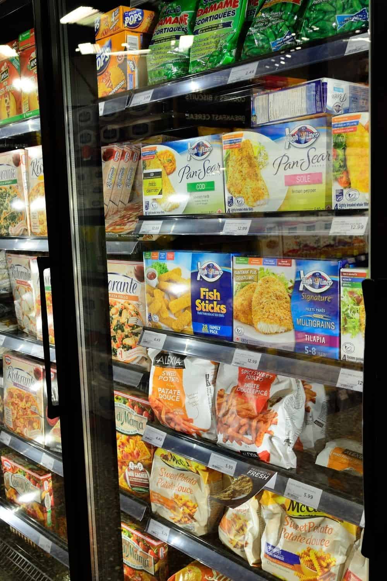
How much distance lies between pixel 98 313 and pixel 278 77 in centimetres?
77

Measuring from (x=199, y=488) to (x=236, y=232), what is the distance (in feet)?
2.60

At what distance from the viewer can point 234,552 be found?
1518 mm

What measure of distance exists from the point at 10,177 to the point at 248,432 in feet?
4.36

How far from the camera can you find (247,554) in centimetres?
147

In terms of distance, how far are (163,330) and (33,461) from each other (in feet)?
3.53

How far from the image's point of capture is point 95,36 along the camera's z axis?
160cm

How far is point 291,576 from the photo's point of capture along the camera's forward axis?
4.54 ft

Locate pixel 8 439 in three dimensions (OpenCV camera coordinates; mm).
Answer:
(-744, 599, 2213)

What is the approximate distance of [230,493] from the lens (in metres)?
1.56

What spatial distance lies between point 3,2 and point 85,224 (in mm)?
731

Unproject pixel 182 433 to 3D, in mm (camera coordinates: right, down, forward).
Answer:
(-32, 418, 1610)

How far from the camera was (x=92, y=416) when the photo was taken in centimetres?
155

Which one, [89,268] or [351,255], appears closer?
[351,255]

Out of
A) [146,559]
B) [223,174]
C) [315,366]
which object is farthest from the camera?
[146,559]

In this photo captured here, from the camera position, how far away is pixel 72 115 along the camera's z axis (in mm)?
1429

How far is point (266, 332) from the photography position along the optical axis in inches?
54.3

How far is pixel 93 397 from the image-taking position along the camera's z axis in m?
1.54

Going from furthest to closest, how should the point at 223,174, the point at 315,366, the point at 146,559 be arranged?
1. the point at 146,559
2. the point at 223,174
3. the point at 315,366

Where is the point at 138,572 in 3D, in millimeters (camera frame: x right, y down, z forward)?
(-174, 897, 1754)

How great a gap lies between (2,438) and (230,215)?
56.6 inches
